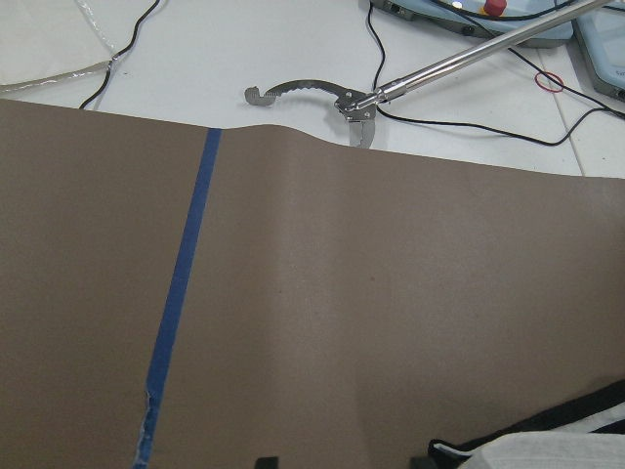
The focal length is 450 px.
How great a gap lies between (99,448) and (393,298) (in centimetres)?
18.4

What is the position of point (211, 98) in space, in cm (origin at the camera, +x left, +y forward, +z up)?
(11.7, 52.1, 16.0)

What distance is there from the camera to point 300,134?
0.36 meters

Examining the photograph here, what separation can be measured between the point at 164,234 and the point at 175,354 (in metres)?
0.08

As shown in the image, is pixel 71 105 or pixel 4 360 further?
pixel 71 105

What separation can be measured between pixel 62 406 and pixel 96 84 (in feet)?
1.29

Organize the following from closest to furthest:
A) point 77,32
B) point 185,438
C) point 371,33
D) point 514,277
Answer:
1. point 185,438
2. point 514,277
3. point 77,32
4. point 371,33

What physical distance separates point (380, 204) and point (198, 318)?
5.99 inches

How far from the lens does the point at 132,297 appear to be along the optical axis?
27.0cm

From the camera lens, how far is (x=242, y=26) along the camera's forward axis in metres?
0.60

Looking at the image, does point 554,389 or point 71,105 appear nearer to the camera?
point 554,389

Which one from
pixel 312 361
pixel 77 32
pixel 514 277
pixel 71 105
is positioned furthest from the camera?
pixel 77 32

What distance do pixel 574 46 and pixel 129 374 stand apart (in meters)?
0.76

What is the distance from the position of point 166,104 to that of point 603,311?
0.46 m

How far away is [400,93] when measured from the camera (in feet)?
1.73

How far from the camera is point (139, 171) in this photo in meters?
0.32

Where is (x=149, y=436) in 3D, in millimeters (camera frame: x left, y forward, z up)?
(83, 231, -101)

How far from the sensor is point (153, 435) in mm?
231

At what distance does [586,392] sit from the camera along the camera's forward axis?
0.28m

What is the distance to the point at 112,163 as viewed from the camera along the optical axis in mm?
322

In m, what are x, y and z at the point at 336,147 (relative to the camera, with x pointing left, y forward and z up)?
(-0.019, 0.359, 0.071)

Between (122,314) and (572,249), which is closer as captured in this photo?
(122,314)

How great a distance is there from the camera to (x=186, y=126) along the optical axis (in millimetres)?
351
